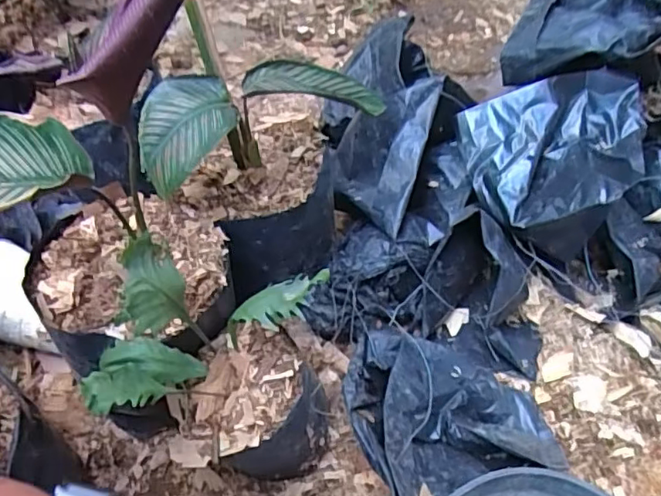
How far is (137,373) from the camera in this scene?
41.3 cm

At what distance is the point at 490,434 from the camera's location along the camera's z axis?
0.488 m

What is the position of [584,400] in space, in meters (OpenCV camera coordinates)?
(0.249, 0.149, 0.561)

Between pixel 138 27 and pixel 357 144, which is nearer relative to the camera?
pixel 138 27

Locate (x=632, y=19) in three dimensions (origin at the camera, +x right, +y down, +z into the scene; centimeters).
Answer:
(31.3, -23.6, 60.5)

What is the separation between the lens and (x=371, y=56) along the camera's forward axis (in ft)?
2.465

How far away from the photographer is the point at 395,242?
0.587 meters

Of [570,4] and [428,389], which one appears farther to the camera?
[570,4]

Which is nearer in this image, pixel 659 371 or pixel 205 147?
pixel 205 147

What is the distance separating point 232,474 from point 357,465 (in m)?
0.116

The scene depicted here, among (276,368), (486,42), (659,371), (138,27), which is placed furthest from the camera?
(486,42)

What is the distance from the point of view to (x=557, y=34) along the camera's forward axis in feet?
2.022

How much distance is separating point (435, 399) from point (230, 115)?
29.9 centimetres

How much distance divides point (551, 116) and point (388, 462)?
1.232 feet

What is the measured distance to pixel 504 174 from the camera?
580 millimetres

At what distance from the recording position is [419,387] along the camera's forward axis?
482 mm

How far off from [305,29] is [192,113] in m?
0.607

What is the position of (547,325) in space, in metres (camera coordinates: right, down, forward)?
(0.235, 0.084, 0.620)

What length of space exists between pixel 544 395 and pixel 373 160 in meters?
0.299

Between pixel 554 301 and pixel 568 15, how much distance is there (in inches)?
12.01

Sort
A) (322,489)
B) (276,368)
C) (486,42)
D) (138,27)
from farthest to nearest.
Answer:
(486,42) → (322,489) → (276,368) → (138,27)

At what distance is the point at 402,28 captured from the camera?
0.746 metres

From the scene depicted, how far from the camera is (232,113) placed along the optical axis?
0.472 metres
